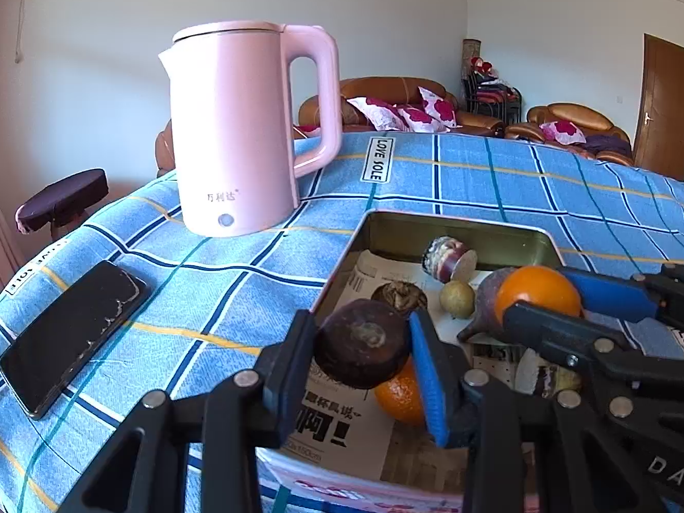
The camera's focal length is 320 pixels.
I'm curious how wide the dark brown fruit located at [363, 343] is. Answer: 3.4 centimetres or so.
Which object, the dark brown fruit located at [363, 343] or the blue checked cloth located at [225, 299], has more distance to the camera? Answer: It's the blue checked cloth.
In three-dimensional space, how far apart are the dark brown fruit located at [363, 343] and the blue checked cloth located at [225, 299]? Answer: I get 13.9 centimetres.
